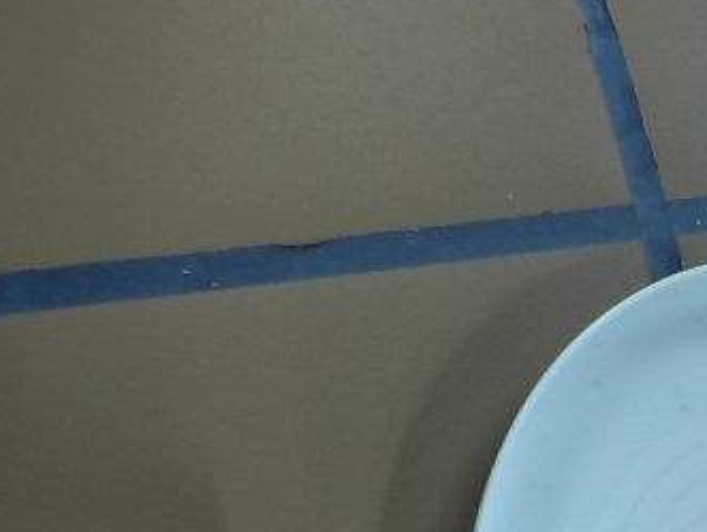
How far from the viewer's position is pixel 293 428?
0.772 feet

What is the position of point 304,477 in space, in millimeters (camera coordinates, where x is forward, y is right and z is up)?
(233, -12, -49)

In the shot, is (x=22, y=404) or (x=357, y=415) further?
(x=357, y=415)

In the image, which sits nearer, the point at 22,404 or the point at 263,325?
the point at 22,404

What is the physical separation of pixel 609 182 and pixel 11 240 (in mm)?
157

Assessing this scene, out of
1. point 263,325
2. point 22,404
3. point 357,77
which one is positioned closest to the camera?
point 22,404

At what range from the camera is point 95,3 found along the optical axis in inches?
9.59

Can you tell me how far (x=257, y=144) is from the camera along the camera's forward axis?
0.25 meters

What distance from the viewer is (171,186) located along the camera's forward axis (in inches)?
9.41

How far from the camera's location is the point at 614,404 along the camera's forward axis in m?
0.25

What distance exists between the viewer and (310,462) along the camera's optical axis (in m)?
0.23

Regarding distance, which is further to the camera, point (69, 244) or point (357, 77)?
point (357, 77)

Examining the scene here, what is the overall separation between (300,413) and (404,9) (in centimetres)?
11.2

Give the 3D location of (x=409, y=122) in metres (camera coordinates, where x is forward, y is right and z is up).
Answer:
(0.261, 0.014, 0.038)

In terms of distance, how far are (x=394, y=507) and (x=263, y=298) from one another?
58 millimetres

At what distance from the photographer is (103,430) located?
0.728ft

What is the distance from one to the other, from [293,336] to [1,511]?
7.7 centimetres

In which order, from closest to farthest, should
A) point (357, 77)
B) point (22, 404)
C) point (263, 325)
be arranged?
point (22, 404), point (263, 325), point (357, 77)

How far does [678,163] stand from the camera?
282 mm

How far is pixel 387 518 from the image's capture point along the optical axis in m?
0.24

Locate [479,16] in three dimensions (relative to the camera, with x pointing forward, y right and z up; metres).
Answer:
(0.275, 0.034, 0.069)

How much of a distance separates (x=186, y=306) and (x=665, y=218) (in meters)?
0.13

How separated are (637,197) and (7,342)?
0.17 metres
